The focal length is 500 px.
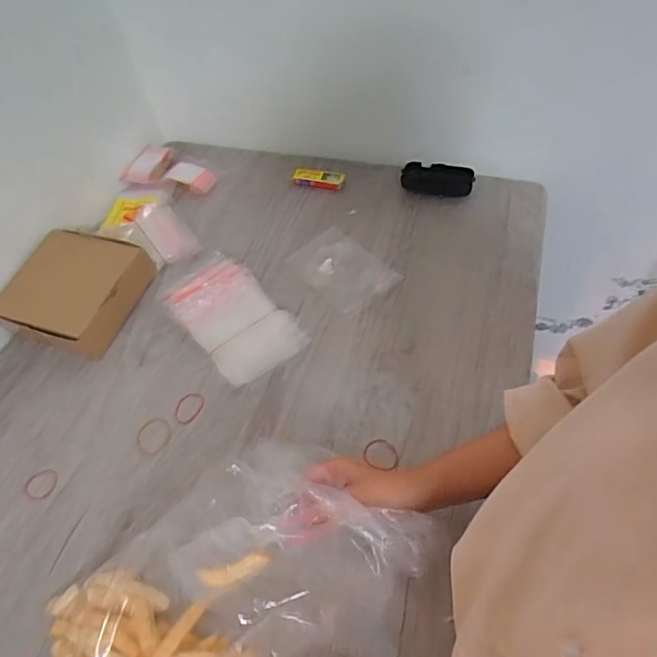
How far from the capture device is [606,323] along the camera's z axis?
0.366 metres

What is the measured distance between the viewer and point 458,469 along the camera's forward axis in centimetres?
43.7

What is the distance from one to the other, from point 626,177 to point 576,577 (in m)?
0.766

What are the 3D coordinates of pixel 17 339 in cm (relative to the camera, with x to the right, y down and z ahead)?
(-41.1, 1.5, 66.3)

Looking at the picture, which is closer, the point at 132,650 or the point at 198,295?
the point at 132,650

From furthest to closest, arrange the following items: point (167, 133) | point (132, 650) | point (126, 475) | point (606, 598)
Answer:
1. point (167, 133)
2. point (126, 475)
3. point (132, 650)
4. point (606, 598)

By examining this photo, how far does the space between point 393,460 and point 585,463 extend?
0.301 metres

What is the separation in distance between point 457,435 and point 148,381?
0.382 m

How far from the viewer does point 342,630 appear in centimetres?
45.3

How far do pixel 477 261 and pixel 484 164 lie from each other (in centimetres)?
17.7

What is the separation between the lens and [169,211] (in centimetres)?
77.9

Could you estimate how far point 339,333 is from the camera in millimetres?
645

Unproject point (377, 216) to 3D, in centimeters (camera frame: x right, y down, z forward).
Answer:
(7.6, -17.4, 77.8)

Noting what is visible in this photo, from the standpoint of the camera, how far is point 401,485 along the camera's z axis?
45.0 centimetres

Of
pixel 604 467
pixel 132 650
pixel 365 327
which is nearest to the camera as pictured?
pixel 604 467

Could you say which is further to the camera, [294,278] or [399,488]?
[294,278]

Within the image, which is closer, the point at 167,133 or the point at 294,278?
the point at 294,278

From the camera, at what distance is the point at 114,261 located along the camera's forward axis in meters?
0.699

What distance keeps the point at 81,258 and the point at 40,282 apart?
0.208ft

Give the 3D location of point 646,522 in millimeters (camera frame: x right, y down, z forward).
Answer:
(134, 82, 212)

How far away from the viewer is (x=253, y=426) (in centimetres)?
58.5

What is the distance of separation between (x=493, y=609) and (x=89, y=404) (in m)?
0.516

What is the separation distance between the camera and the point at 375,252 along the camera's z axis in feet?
2.421
